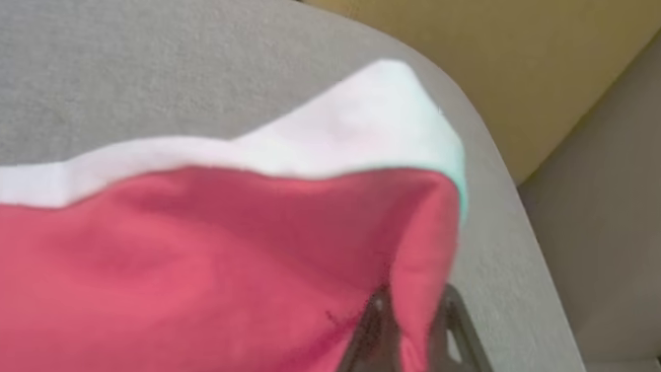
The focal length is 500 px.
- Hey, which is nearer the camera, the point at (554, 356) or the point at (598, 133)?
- The point at (554, 356).
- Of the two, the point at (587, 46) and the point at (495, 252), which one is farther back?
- The point at (587, 46).
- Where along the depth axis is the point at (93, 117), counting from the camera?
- Approx. 20.5 centimetres.
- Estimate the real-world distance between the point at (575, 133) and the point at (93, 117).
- Approx. 49.5 centimetres.
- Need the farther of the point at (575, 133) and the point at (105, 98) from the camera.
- The point at (575, 133).
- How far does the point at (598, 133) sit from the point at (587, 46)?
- Approx. 11.7 centimetres.
